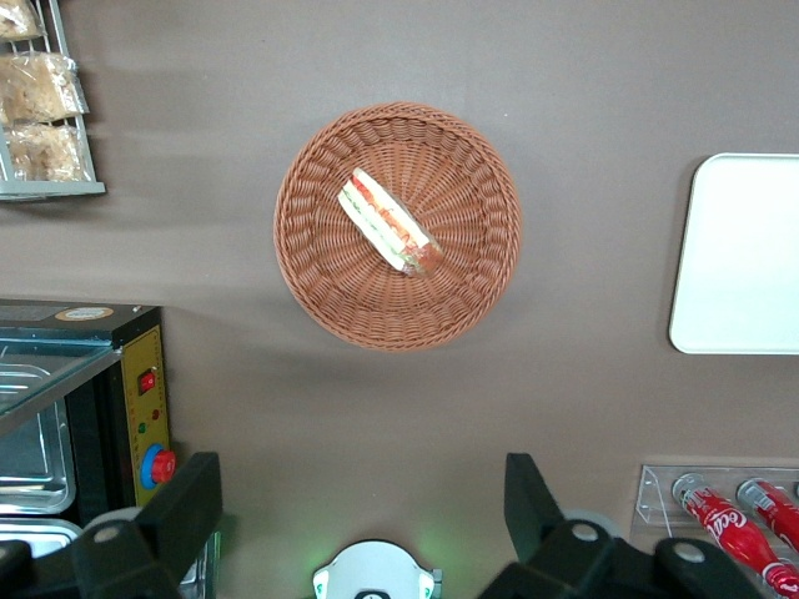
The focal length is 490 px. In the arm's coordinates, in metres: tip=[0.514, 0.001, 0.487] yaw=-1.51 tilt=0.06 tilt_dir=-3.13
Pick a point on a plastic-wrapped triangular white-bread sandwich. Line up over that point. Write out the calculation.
Plastic-wrapped triangular white-bread sandwich: at (403, 242)
Spot straight below the gripper: (392, 265)
Gap right in the image ≈ 0.014 m
Gap up in the image ≈ 0.039 m
Image right, in the arm's axes = (cos(yaw), sin(yaw)) = (cos(-1.51), sin(-1.51)) = (0.061, -0.998)
Image up, in the arm's axes = (-sin(yaw), cos(yaw)) = (0.998, 0.061)
Move = gap right · image right + gap up · image up = 0.014 · (0.061, -0.998) + 0.039 · (0.998, 0.061) = (0.040, -0.012) m
Goal = tip + move = (0.514, 0.001) + (0.040, -0.012) = (0.554, -0.011) m
Length of the move = √(0.040² + (-0.012)²) = 0.042 m
Already lined up (within 0.02 m)? 0.042 ≥ 0.02, so no
